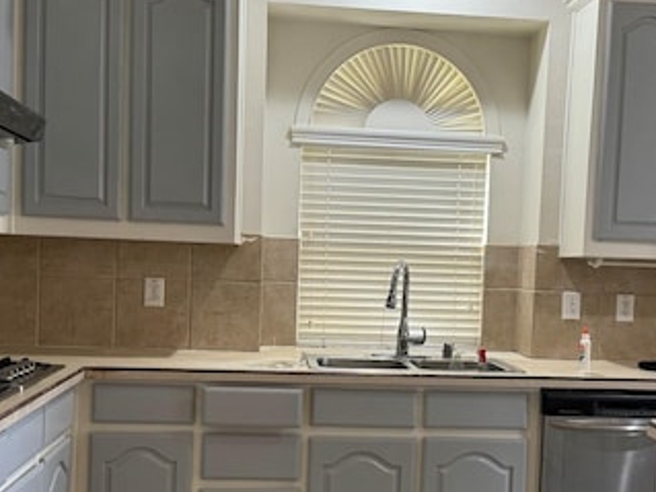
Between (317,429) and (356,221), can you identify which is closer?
(317,429)

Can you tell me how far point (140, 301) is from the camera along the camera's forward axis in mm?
3732

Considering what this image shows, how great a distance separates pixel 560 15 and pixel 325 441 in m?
2.07

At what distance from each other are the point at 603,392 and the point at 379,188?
1.38 m

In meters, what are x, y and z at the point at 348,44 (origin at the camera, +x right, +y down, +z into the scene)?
(0.09, -0.88, 4.01)

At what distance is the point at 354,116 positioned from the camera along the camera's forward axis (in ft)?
13.3

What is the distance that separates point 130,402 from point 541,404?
4.97 feet

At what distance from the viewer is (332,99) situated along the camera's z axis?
159 inches

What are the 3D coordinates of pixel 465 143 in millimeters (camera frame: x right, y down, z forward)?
(618, -456, 4004)

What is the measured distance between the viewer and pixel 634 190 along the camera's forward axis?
3565 mm

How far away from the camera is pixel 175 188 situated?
135 inches

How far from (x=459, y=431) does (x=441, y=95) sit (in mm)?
1606

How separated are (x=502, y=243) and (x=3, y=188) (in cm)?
212

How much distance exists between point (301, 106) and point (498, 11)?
0.94 m

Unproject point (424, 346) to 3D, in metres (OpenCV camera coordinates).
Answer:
(0.44, 0.46, 4.01)

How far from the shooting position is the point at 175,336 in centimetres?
375

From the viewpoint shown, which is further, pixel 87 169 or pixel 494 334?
pixel 494 334

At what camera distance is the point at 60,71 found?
3.41m

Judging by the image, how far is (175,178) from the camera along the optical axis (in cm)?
343

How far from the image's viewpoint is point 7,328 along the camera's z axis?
3.68 metres
